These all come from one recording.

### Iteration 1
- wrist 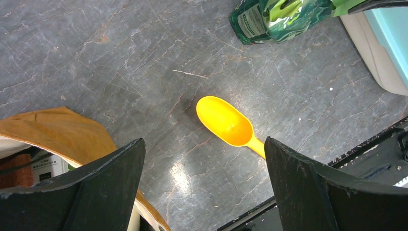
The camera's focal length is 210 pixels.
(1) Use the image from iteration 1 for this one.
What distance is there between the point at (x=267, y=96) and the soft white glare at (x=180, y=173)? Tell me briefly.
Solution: Roughly 23.6 cm.
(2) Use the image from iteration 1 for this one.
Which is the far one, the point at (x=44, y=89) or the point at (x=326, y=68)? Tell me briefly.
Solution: The point at (x=326, y=68) is further.

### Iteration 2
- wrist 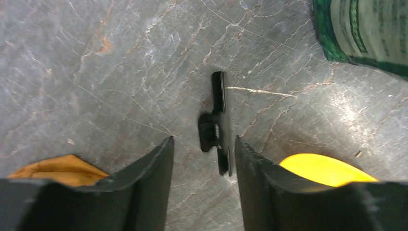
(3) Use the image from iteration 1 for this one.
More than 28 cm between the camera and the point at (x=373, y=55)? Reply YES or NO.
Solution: YES
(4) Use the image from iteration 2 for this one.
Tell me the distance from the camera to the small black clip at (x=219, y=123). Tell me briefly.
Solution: It's 20.2 cm away.
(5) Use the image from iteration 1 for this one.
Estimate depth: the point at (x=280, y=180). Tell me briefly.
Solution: Maybe 11.7 cm.
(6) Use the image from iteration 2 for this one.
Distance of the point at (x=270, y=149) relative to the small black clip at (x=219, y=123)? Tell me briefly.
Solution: That's roughly 6.0 cm.
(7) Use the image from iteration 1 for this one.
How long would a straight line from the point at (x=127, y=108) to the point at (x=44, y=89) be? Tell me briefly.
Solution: About 14.3 cm, straight-line.
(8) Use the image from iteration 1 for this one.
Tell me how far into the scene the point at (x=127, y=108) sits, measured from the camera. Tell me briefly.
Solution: 38.8 cm from the camera.
